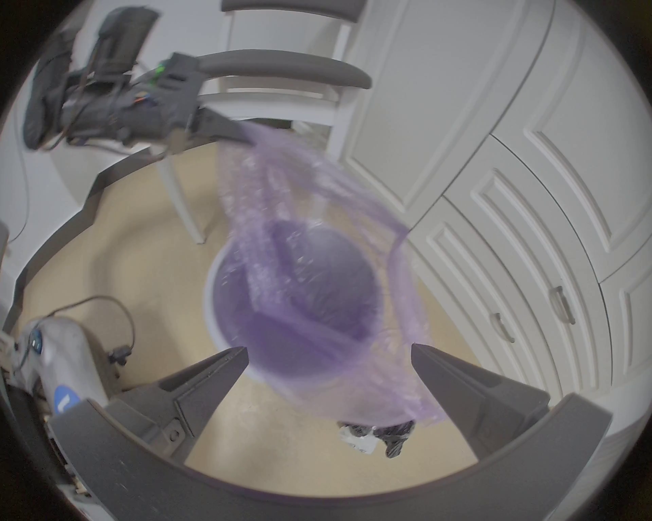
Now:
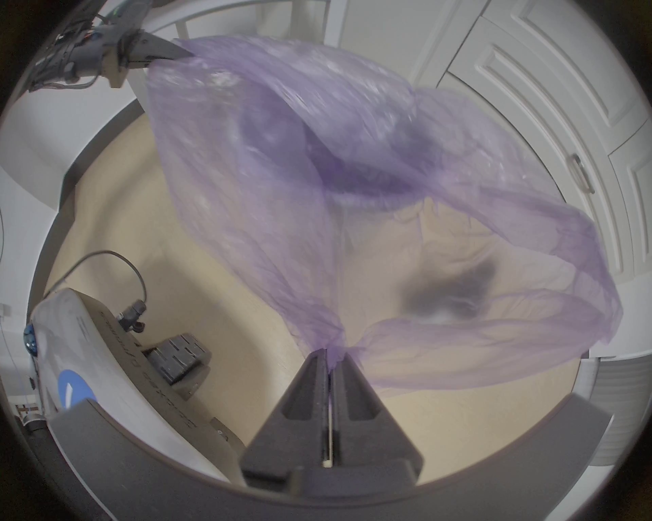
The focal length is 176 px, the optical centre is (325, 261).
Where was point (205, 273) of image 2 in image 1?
[186, 339]
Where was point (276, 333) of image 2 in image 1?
[229, 408]
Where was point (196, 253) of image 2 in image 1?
[183, 318]
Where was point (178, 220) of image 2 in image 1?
[176, 282]
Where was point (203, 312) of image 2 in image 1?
[176, 369]
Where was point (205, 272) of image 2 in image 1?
[186, 338]
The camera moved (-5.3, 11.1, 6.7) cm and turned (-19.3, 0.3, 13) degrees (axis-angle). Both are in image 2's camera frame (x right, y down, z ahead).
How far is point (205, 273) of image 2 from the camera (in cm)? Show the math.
Same point in image 1: (186, 339)
Lens distortion: too large to triangulate
Depth by eye ~ 31.5 cm
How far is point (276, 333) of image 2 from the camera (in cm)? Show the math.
Same point in image 1: (229, 408)
Lens distortion: too large to triangulate
Depth by eye ~ 30.7 cm
